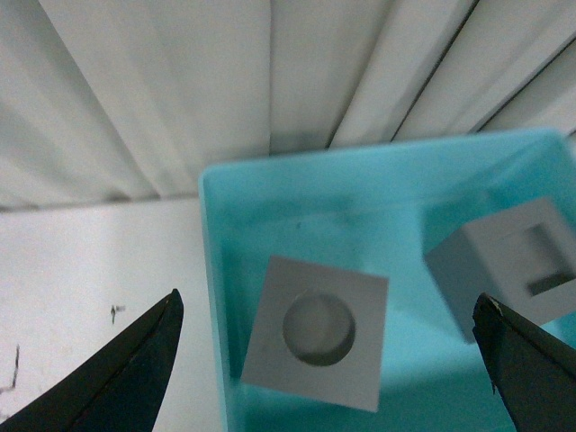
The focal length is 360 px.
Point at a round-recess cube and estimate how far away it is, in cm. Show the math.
Position in the image: (274, 361)
Endpoints: (307, 398), (334, 268)
Apparent size = sqrt((334 - 307)**2 + (398 - 268)**2) = 133 px
Physical size ~ 8.8 cm
Depth = focal length * physical size / apparent size = 360 * 8.8 / 133 = 23.8 cm
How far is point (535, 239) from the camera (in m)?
0.296
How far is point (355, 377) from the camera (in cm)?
23.2
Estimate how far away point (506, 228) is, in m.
0.290
